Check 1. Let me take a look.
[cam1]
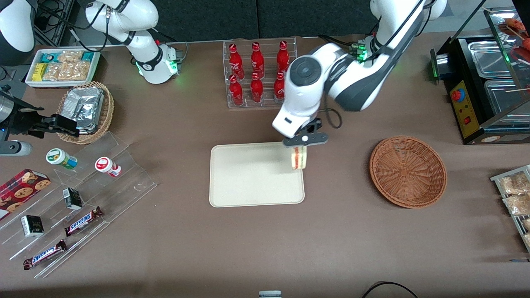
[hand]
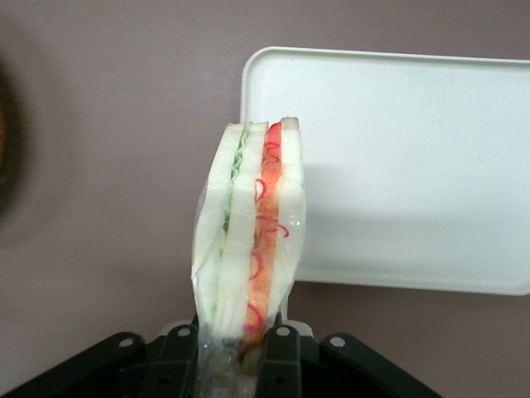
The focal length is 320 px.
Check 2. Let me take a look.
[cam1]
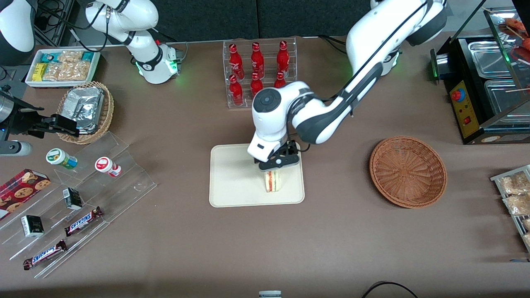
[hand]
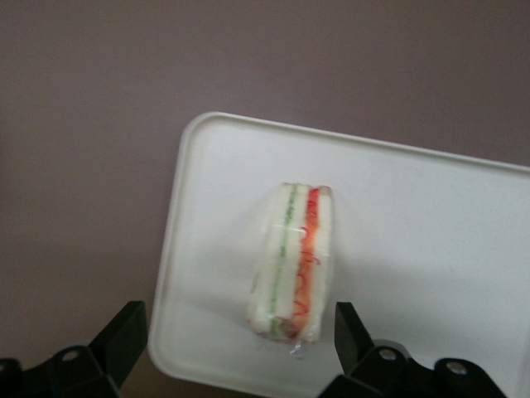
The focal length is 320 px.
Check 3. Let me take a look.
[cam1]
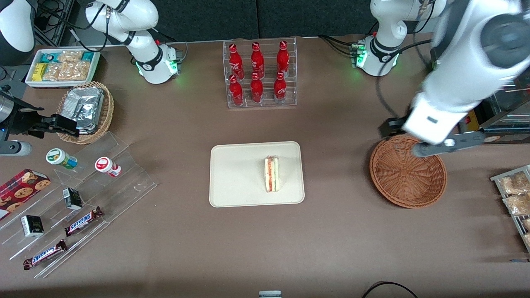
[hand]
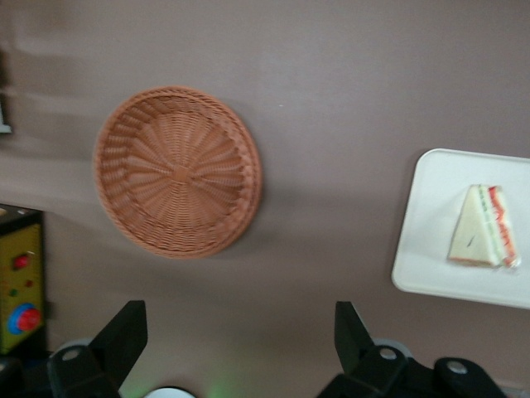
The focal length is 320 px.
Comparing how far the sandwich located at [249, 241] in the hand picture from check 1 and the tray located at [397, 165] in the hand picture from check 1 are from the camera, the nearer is the sandwich.
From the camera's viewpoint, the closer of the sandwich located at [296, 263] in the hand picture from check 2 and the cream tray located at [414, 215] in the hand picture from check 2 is the sandwich.
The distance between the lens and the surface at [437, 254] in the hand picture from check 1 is 0.391 m.
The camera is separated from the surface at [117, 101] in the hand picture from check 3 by 0.578 m.
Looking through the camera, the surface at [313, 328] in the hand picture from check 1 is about 0.417 m away.
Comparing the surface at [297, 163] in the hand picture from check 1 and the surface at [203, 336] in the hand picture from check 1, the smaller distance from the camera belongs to the surface at [203, 336] in the hand picture from check 1.
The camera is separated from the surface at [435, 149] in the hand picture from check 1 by 0.368 m.
